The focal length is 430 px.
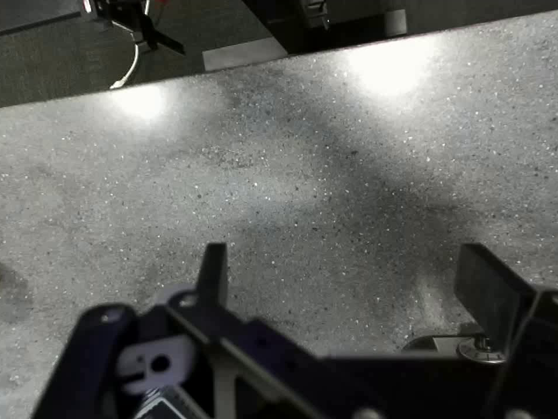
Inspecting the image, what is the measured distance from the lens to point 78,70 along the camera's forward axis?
1.303 m

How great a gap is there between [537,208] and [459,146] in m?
0.095

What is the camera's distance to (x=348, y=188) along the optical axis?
1.455 ft

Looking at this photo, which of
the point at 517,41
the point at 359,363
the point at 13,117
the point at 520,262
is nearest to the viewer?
the point at 359,363

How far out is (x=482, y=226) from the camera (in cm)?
43.3

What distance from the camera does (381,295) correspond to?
0.460 meters

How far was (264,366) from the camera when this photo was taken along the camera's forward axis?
84mm

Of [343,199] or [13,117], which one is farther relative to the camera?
[13,117]

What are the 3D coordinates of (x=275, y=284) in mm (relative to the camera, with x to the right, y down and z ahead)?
(-4, 83, 474)

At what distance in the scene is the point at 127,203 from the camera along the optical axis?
480 mm

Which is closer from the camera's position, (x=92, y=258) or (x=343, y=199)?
(x=343, y=199)

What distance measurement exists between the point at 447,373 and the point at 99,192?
463 millimetres

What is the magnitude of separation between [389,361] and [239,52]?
1.226 metres

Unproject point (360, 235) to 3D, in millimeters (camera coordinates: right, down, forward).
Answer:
(84, 28, 451)

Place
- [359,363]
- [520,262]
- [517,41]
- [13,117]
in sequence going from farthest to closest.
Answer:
1. [13,117]
2. [520,262]
3. [517,41]
4. [359,363]

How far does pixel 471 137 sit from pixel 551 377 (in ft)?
1.233

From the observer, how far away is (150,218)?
0.479 m

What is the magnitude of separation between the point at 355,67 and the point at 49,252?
408 mm

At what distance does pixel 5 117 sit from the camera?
1.600 feet

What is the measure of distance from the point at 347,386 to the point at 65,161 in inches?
19.26

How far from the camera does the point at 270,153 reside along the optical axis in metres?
0.448

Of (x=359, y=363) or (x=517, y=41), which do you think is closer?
(x=359, y=363)

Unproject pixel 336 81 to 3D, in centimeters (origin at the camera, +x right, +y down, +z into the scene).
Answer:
(5.6, -12.7, 42.7)
